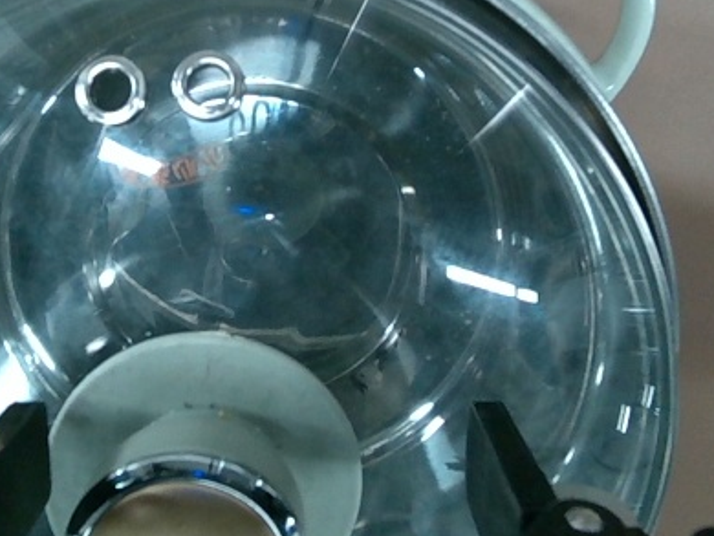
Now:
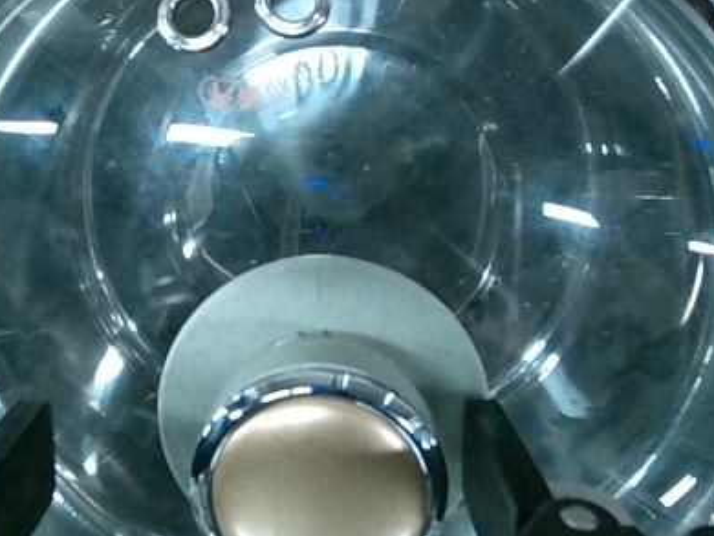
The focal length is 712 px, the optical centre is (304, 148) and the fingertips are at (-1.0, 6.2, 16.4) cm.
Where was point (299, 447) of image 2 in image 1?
[167, 530]
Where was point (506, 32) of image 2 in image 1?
[430, 98]
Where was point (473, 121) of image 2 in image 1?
[391, 181]
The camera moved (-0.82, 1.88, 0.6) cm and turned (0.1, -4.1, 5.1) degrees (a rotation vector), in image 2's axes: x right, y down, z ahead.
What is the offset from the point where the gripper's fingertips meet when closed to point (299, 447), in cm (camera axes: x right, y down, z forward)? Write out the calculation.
Same point in image 1: (167, 530)
Lens distortion: small
Without the rotation = (167, 530) rotated by (-0.1, 4.1, -5.1) degrees = (253, 536)
Parallax in y = 536 - 447 = 89 px
Pixels from centre = 536 - 148 = 388 px
Depth = (focal length · move down - pixels from centre · move ahead) / parallax = (712 · 1.88 - 388 · 0.6) / 89 = (1338.56 - 232.8) / 89 = 1105.76 / 89 = 12.4 cm
Right of the camera = (x - centre x) · depth / focal length = (299 - 304) · 12.4 / 712 = -0.1 cm
Down from the camera = (y - centre y) · depth / focal length = (447 - 148) · 12.4 / 712 = 5.2 cm
Offset = (right, down, depth) - fingertips = (-0.1, 5.2, 12.4) - (-1.0, 6.2, 16.4) = (0.9, -1.0, -4.0) cm
Would closing now pinch that exact spot? maybe
